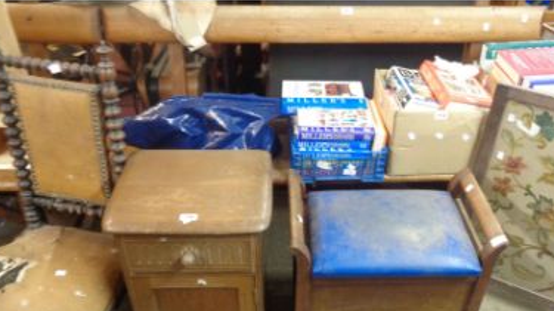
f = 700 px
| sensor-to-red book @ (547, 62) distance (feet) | 7.3 |
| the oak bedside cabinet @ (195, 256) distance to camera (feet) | 6.1 |
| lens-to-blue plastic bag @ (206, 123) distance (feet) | 7.8 |
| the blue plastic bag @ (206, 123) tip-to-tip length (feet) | 1.7 |
